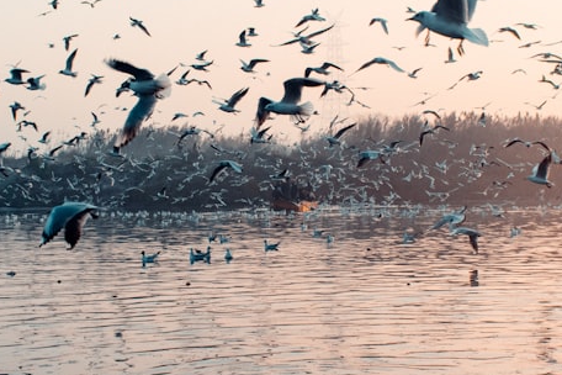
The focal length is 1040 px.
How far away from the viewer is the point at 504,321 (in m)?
19.3

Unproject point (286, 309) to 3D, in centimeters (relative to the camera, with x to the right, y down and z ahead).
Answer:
(11, 252, 2145)

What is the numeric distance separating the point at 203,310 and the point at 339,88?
6.41 metres

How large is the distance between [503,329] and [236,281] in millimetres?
9825

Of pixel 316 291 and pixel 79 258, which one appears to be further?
pixel 79 258

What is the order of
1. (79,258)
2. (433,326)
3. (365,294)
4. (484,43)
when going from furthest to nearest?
1. (79,258)
2. (365,294)
3. (433,326)
4. (484,43)

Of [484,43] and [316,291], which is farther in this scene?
[316,291]

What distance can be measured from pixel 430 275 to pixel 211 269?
6.47 m

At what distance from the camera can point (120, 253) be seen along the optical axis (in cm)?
3735

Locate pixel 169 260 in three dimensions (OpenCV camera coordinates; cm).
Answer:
(-364, 239, 3359)

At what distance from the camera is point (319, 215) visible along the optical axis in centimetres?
6495

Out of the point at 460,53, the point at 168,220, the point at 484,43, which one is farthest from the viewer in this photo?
the point at 168,220

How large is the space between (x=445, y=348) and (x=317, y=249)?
2079 cm

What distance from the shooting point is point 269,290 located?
81.2 ft

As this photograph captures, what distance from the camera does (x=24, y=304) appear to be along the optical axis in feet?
75.0

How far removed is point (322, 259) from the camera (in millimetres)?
33027

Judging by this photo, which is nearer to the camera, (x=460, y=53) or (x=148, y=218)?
(x=460, y=53)

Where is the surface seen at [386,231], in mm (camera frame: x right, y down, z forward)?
(4850, 2034, 48055)

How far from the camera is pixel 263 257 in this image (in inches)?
1350

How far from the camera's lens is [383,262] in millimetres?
32043

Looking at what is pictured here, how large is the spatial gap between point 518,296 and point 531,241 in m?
18.2

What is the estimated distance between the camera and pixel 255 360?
1557 centimetres

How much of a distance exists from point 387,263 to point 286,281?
584 centimetres
